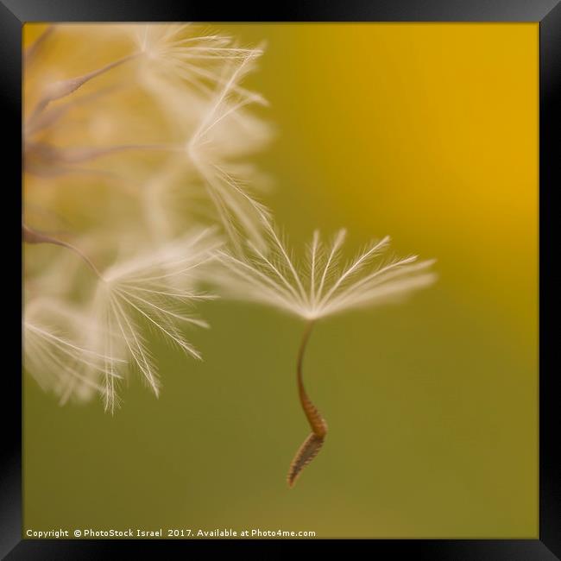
**Question:** Give the true size of the curved brown seed stalk along its longest axis. Roughly is fine. Tell me briefly.
**Answer:** 0.01 meters end to end.

